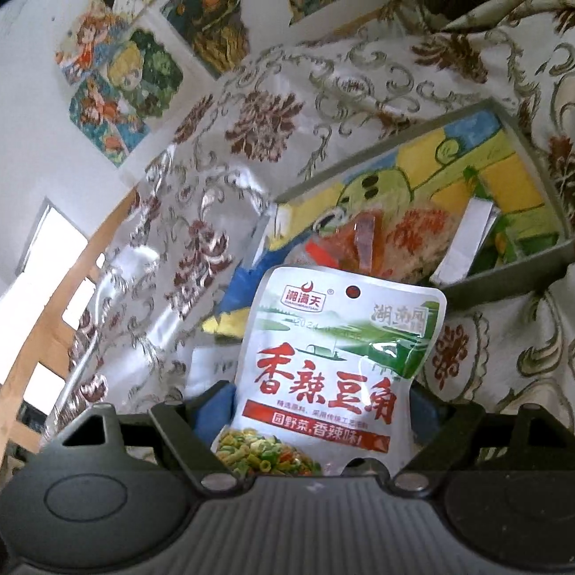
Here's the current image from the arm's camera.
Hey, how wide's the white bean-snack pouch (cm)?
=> 7
